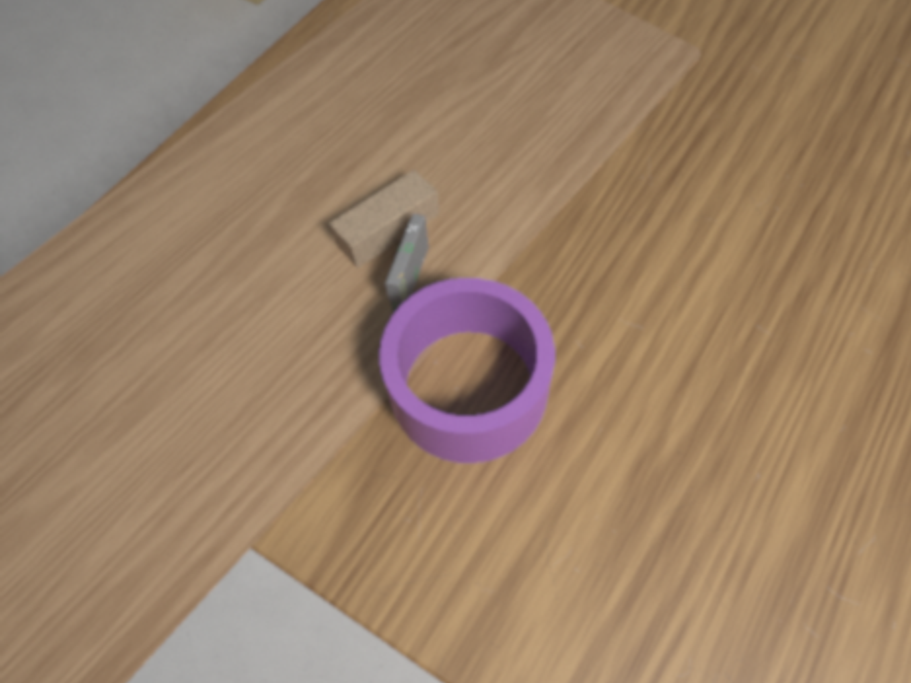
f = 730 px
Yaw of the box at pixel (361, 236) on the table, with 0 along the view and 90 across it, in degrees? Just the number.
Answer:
54
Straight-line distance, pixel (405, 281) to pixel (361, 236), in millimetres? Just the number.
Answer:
44
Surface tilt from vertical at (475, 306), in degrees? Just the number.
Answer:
0
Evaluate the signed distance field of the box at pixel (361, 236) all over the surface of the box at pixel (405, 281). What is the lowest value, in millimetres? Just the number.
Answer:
11
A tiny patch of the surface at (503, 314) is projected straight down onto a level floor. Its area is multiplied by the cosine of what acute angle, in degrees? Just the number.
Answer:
90
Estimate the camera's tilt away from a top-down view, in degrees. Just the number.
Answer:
28
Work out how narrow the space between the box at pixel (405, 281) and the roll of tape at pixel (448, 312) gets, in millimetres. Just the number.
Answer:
18
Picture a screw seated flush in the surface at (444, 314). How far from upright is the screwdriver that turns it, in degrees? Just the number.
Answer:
90
